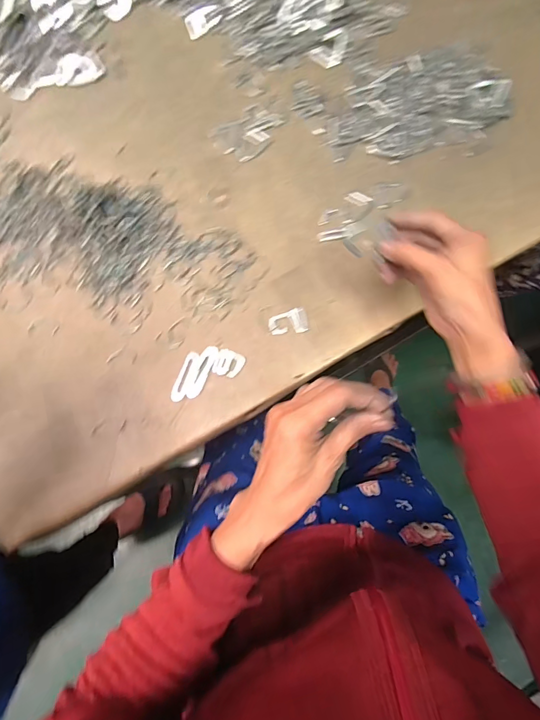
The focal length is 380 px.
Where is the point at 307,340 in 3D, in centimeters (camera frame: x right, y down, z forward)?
(4.4, -2.3, 45.3)

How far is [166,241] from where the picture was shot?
1.565ft

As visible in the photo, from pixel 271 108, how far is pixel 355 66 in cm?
13.9

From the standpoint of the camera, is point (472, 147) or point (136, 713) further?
point (472, 147)

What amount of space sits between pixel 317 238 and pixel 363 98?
0.723ft

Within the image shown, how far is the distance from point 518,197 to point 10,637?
813 millimetres

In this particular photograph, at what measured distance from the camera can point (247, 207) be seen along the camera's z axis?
19.15 inches

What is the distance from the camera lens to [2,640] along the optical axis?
0.427 meters

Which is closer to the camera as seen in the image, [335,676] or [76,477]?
[335,676]

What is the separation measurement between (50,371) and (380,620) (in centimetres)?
40.5

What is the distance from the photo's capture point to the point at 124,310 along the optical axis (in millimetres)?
459

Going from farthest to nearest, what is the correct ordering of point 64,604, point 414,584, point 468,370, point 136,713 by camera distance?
point 64,604 > point 414,584 > point 468,370 > point 136,713

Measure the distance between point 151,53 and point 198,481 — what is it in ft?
2.148

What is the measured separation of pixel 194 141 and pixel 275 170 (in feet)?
0.395

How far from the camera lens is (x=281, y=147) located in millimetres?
506

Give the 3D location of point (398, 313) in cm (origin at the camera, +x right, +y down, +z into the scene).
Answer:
(15.3, -5.5, 45.5)

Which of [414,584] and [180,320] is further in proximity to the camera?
[180,320]

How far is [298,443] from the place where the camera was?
0.255m

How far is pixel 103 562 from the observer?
0.787 meters

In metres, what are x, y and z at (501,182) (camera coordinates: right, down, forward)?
(0.300, -0.230, 0.496)

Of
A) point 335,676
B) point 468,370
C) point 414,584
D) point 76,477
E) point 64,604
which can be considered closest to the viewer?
point 335,676

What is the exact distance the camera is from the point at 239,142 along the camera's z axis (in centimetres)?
51.2

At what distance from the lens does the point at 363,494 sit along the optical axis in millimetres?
549
